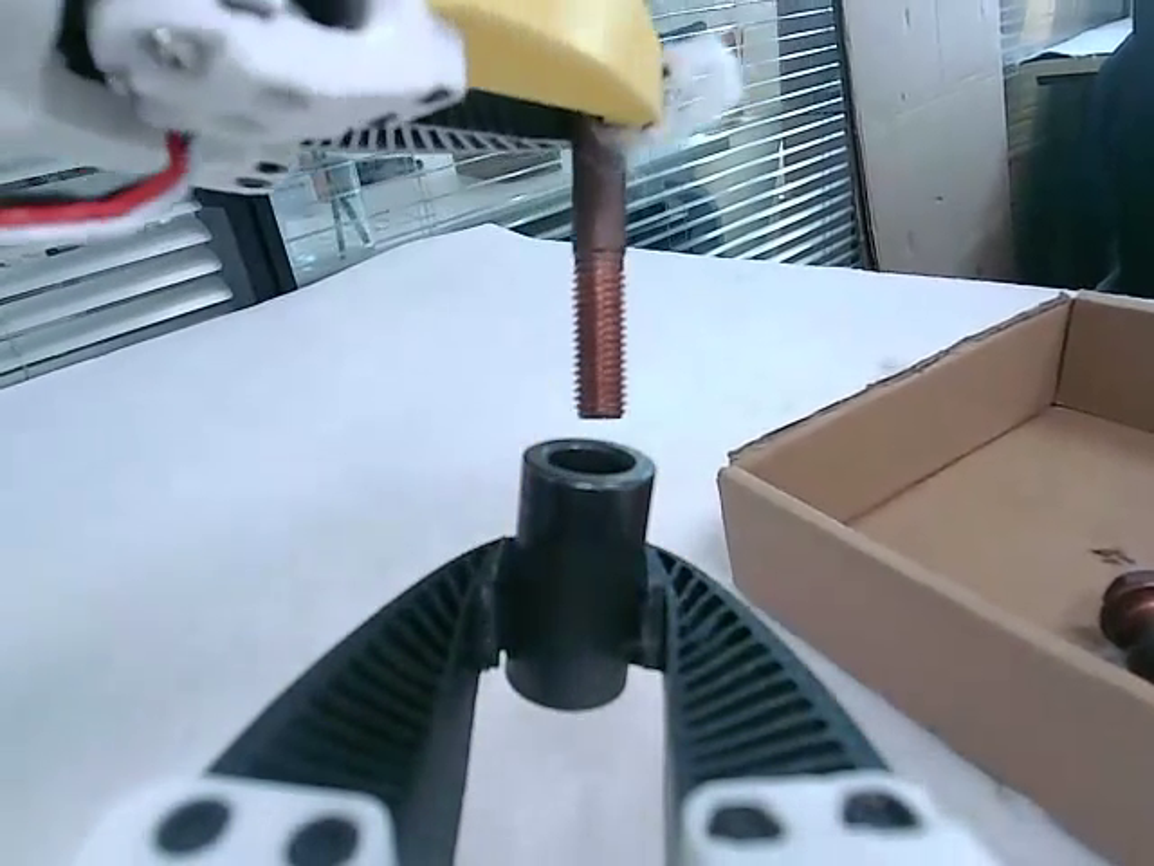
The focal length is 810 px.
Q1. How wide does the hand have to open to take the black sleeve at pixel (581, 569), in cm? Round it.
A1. Around 2 cm across.

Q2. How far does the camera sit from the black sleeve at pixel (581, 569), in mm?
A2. Its depth is about 112 mm.

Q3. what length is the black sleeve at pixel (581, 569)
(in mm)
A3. Somewhere around 40 mm.

